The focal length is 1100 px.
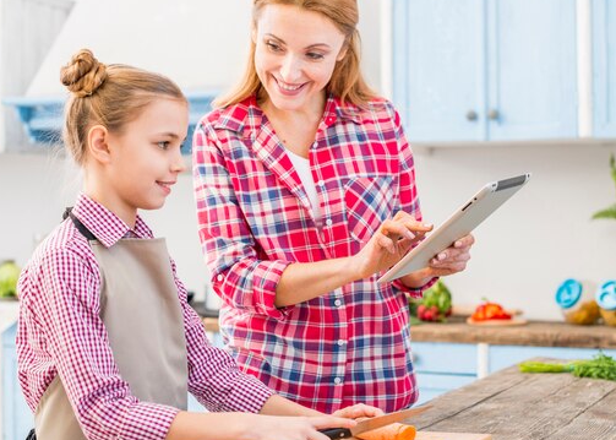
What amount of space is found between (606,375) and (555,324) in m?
1.77

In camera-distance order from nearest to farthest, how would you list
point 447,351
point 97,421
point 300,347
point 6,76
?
point 97,421 → point 300,347 → point 447,351 → point 6,76

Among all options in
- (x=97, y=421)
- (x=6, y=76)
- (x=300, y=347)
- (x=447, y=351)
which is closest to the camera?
(x=97, y=421)

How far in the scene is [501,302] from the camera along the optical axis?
14.2ft

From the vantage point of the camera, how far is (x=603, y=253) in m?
4.19

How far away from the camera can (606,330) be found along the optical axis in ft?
12.1

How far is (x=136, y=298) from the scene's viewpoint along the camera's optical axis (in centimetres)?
161

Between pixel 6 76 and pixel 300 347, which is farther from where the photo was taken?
pixel 6 76

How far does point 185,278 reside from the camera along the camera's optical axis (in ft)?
15.8

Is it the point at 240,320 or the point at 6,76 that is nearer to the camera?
the point at 240,320

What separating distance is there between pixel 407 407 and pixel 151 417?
77cm

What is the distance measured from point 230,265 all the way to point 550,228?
253 centimetres

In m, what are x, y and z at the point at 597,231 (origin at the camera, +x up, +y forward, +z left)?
(-0.04, 4.20, -1.11)

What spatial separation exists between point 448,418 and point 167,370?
1.71 ft

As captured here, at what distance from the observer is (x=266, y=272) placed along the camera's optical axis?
1936 mm

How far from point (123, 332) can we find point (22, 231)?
12.4 ft

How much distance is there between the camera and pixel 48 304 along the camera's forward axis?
1521mm

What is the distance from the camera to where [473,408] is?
1978 mm

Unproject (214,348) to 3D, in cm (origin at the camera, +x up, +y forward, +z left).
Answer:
(-21, 182, 15)

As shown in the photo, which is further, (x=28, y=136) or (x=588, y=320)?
(x=28, y=136)

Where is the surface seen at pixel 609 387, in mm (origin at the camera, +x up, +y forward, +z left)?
(-336, 2184, -603)

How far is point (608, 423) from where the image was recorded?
1813mm

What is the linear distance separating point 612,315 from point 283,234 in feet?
7.00
